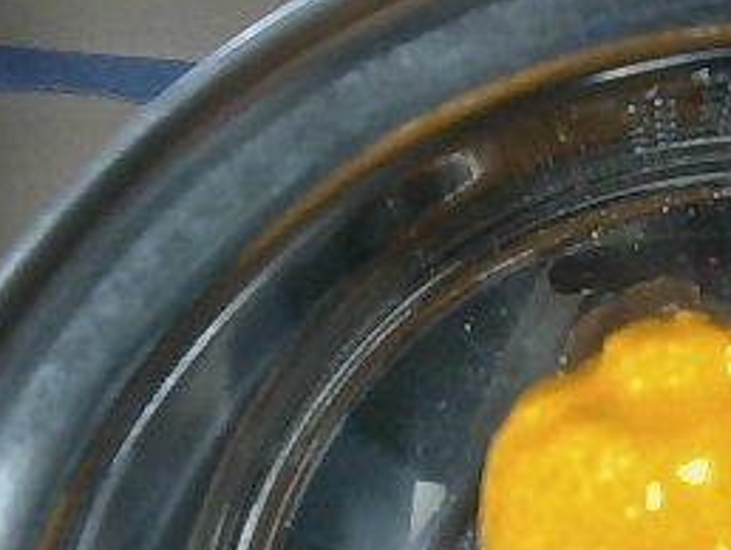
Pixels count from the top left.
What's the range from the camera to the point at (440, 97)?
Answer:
160 millimeters.
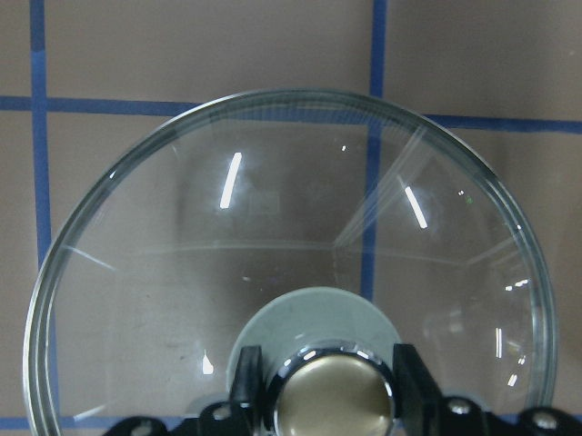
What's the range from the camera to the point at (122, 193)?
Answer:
273 millimeters.
